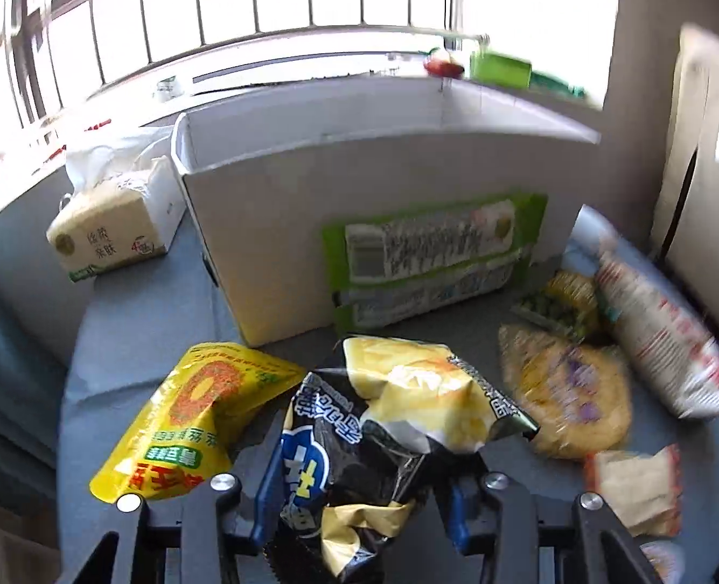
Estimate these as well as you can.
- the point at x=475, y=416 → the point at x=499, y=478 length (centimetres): 1.9
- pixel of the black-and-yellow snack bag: x=382, y=444
